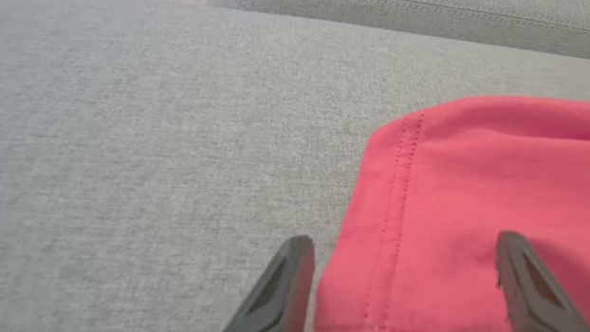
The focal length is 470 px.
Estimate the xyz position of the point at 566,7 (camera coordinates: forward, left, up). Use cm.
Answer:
(46.9, -29.2, 17.7)

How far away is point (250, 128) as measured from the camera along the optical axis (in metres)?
0.199

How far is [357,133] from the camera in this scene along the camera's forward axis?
0.198m

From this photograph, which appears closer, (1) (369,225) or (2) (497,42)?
(1) (369,225)

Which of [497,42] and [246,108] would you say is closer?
[246,108]

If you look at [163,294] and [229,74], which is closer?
[163,294]

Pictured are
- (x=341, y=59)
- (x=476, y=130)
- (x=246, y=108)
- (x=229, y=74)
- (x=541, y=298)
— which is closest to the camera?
(x=541, y=298)

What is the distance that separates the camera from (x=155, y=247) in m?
0.151

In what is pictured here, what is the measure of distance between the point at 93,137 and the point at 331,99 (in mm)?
97

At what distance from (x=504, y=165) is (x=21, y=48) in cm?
22.2

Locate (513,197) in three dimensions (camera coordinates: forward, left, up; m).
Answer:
(0.138, -0.069, -0.010)

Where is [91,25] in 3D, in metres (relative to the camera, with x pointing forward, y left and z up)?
(0.272, 0.102, 0.072)

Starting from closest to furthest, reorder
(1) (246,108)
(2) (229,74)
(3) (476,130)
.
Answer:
1. (3) (476,130)
2. (1) (246,108)
3. (2) (229,74)

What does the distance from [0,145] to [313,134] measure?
0.110m

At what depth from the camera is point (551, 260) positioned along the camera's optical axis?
0.378 feet

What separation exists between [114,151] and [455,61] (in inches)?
7.49

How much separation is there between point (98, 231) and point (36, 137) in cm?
5.7

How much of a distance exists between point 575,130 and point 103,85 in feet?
0.623

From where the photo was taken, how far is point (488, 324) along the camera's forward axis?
10.2 centimetres

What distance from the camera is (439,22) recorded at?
0.459 m

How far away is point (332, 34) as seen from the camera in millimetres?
290

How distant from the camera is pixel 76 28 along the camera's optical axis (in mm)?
266

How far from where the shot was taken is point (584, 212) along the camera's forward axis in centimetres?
12.8
